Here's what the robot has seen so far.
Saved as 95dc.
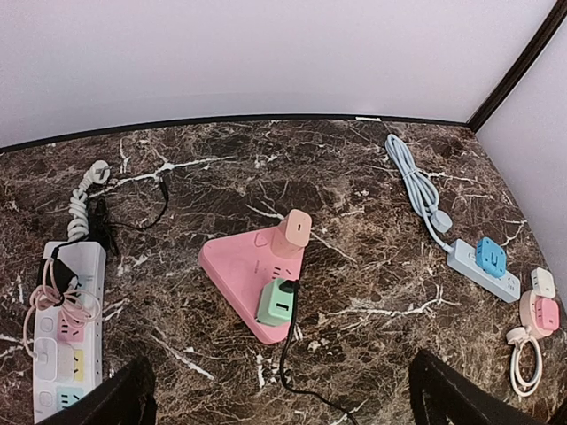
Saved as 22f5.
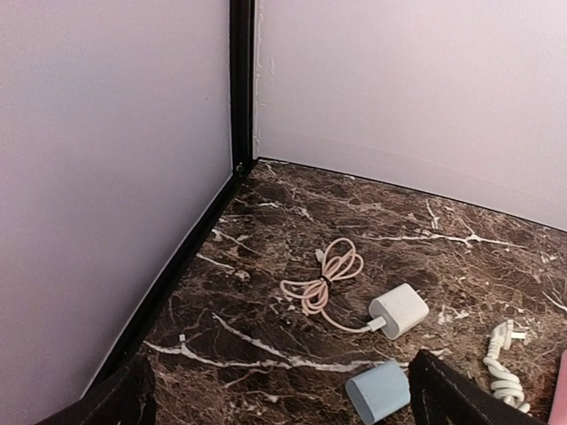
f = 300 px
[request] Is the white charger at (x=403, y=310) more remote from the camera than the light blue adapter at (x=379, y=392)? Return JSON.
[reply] {"estimate": true}
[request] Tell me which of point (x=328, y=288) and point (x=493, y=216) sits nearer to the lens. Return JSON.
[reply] {"estimate": "point (x=328, y=288)"}
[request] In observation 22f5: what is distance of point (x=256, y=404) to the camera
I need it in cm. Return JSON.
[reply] {"estimate_cm": 21}
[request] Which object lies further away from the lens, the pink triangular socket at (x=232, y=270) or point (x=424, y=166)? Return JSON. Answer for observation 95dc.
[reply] {"estimate": "point (x=424, y=166)"}
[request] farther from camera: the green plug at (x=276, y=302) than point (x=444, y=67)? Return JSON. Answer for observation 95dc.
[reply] {"estimate": false}
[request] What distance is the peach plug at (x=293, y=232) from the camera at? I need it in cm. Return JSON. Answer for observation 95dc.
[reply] {"estimate_cm": 32}
